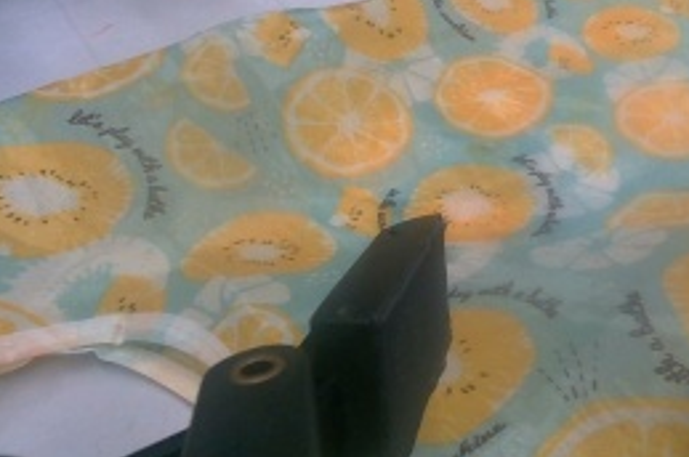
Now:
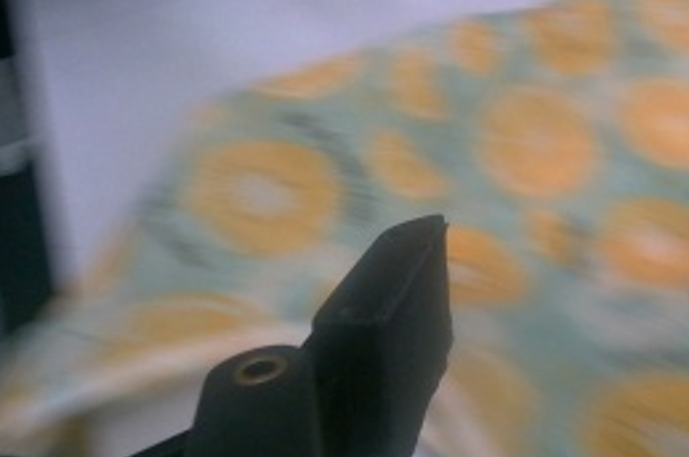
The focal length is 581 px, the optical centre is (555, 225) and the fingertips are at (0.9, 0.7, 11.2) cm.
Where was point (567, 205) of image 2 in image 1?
[382, 180]
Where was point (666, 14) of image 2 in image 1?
out of view
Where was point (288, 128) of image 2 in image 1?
[65, 129]
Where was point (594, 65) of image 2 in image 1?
[407, 49]
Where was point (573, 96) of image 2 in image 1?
[386, 79]
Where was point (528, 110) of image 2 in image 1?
[337, 94]
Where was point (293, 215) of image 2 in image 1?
[76, 213]
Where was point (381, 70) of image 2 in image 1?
[174, 64]
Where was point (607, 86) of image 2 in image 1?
[422, 67]
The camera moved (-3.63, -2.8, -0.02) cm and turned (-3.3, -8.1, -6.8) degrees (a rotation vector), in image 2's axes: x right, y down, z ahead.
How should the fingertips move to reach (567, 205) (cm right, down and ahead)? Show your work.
In image 1: (382, 180)
Lens distortion: small
Without the rotation = (382, 180) rotated by (3.3, 8.1, 6.8) degrees = (476, 133)
Disparity in x = 476 - 567 = -91 px
Pixels from centre = 476 - 555 = -79 px
Depth = (focal length * move right - pixels from centre * move ahead) / disparity = (581 * (-3.63) - (-79) * (-0.02)) / (-91) = (-2109.03 - 1.58) / (-91) = -2110.61 / (-91) = 23.2 cm
Right of the camera = (x - centre x) * depth / focal length = (567 - 555) * 23.2 / 581 = 0.5 cm
Down from the camera = (y - centre y) * depth / focal length = (205 - 225) * 23.2 / 581 = -0.8 cm
From the fingertips = (right, down, depth) - fingertips = (0.5, -0.8, 23.2) - (0.9, 0.7, 11.2) = (-0.4, -1.5, 12.0) cm
Between the fingers? no
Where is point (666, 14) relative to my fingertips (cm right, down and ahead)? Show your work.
In image 1: out of view, so can't triangulate
Depth ~ 29.1 cm
Right of the camera = (x - centre x) * depth / focal length = (666 - 555) * 29.1 / 581 = 5.6 cm
Down from the camera = (y - centre y) * depth / focal length = (14 - 225) * 29.1 / 581 = -10.6 cm
From the fingertips = (right, down, depth) - fingertips = (5.6, -10.6, 29.1) - (0.9, 0.7, 11.2) = (4.7, -11.3, 17.9) cm
Between the fingers? no
